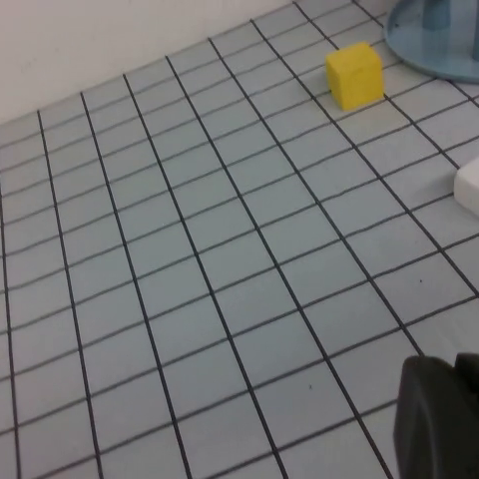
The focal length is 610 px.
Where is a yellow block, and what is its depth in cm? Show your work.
Position in the image: (355, 79)
Opposite edges: (346, 48), (365, 102)
Apparent span = sqrt((365 - 346)^2 + (102 - 48)^2) = 57 px
Real span ≈ 4.8 cm
Depth = focal length * real span / apparent span = 610 * 4.8 / 57 = 51.4 cm
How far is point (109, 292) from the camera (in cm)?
43.1
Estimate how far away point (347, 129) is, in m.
0.491
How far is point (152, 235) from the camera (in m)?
0.461
